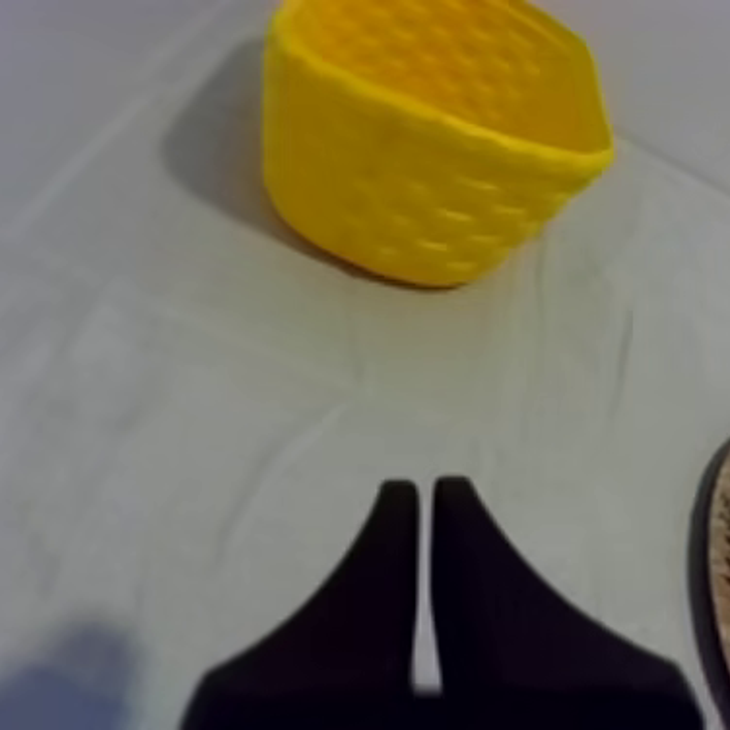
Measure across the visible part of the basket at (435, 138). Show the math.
Real size ≈ 18.9 cm
Edges: (263, 143), (612, 143)
Size in pixels = 612 − 263 = 349 px
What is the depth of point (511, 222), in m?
0.388
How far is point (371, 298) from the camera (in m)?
0.425
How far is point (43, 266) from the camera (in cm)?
35.3
